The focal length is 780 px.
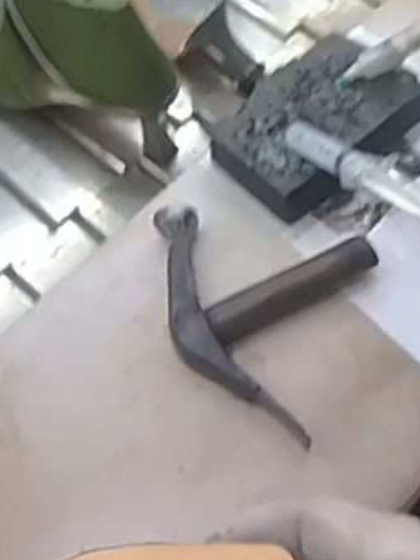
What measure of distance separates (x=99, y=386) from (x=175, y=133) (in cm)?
25.1

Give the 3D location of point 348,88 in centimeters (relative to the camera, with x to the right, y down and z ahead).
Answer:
(9.3, -12.7, 52.3)

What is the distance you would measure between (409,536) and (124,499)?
0.568ft

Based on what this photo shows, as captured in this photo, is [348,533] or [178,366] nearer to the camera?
[348,533]

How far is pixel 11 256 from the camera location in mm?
592

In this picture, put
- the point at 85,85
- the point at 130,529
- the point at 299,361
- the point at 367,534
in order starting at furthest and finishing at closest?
the point at 85,85 > the point at 299,361 > the point at 130,529 > the point at 367,534

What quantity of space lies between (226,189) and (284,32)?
216 mm

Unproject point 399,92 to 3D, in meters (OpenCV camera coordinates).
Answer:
(0.126, -0.124, 0.517)

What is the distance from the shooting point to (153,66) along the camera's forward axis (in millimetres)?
542

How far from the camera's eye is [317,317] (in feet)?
1.569

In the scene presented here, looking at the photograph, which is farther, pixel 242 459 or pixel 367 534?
pixel 242 459

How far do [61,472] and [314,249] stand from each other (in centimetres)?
20.4

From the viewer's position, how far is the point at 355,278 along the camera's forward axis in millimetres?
485

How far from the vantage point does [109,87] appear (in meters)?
0.552

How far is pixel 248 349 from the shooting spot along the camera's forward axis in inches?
18.47

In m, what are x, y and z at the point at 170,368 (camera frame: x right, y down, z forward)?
(-0.023, 0.053, 0.467)

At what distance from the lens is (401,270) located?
0.484 m

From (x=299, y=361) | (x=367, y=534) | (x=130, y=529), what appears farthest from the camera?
(x=299, y=361)

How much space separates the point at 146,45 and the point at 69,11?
0.052 metres

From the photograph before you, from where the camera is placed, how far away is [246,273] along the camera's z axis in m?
0.499

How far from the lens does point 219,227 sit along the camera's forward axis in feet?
1.699

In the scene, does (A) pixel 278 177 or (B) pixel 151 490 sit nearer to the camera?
(B) pixel 151 490

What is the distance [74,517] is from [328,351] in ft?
0.567
